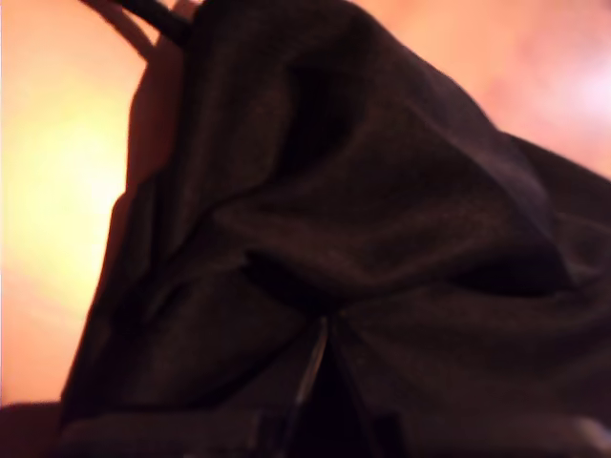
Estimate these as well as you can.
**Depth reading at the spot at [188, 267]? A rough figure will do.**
128 mm.

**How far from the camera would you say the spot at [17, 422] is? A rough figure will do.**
93 mm.

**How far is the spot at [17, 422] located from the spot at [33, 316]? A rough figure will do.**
23 mm.

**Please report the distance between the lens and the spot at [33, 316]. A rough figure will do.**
96 mm.

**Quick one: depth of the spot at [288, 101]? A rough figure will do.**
143 mm.

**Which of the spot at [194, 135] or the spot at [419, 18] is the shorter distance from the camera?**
The spot at [194, 135].

